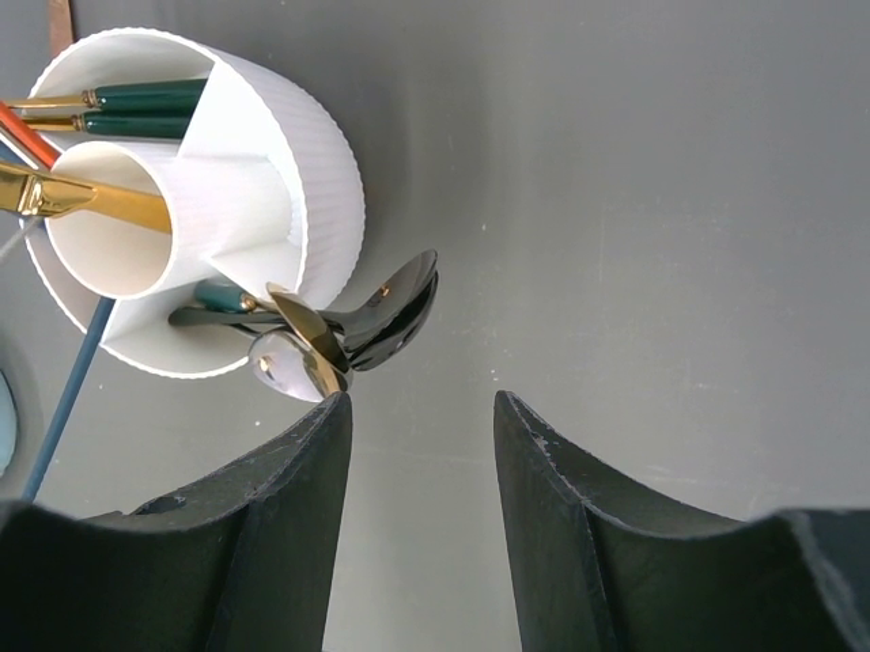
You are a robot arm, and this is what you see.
Ignoring sideways offset, the orange chopstick is ahead of the fingertips along the gripper's axis by 12.5 cm.
The camera is separated from the round white divided holder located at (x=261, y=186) by 25.3 cm.
Horizontally, the round white divided holder is offset from the gripper to the left.
Measured sideways from the fingers, the position of the orange chopstick is 16.6 cm to the left.
